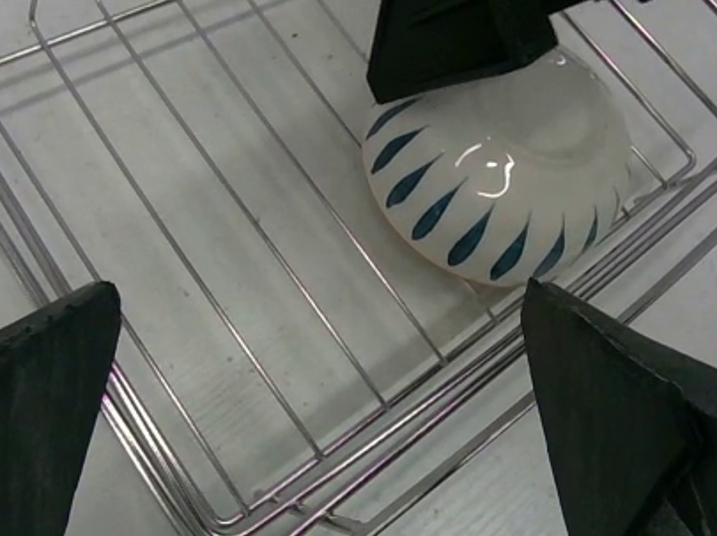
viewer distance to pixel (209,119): 30.6 centimetres
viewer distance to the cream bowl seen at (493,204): 24.5 centimetres
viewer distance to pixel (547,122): 25.4 centimetres
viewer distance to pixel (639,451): 9.5 centimetres
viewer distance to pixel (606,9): 40.2 centimetres
